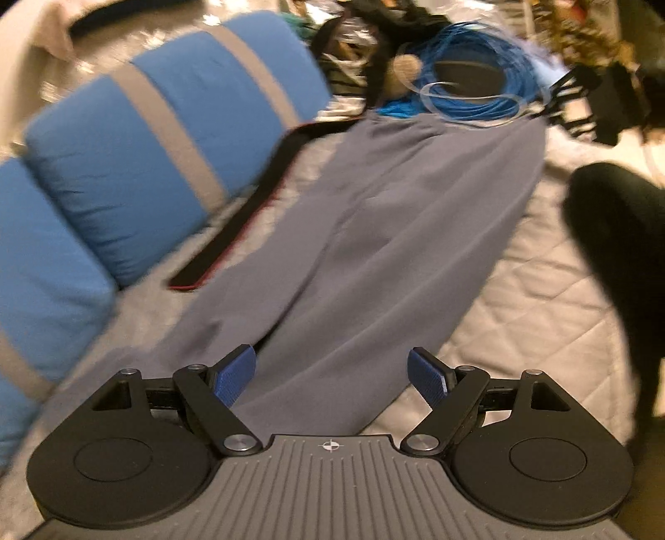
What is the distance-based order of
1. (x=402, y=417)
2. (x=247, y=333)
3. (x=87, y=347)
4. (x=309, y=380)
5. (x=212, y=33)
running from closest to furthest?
(x=402, y=417) → (x=309, y=380) → (x=247, y=333) → (x=87, y=347) → (x=212, y=33)

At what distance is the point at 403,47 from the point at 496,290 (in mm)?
668

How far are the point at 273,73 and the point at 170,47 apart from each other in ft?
0.702

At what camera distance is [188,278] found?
0.379m

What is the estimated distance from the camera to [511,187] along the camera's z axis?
330 mm

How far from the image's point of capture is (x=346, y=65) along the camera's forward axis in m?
0.587

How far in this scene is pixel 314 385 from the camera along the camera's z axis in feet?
0.734

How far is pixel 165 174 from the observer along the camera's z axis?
0.394 metres

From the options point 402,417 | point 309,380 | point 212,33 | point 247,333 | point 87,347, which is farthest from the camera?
point 212,33

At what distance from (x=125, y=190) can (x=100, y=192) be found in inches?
1.50

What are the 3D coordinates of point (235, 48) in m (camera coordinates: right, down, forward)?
(-0.182, -0.437, 0.450)

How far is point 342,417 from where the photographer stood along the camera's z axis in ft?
0.666

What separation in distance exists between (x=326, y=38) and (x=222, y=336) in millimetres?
676

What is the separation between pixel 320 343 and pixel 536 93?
26.95 inches

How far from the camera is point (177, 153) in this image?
0.402 meters

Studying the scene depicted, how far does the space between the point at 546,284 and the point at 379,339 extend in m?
0.165

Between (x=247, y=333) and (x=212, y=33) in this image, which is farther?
(x=212, y=33)

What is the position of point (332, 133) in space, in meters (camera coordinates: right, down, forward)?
(0.002, -0.287, 0.565)

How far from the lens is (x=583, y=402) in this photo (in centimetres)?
16.2

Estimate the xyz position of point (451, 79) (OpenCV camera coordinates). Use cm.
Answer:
(28.6, -47.4, 58.9)

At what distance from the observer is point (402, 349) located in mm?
230

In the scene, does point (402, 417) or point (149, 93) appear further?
point (149, 93)

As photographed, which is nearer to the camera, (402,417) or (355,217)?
(402,417)
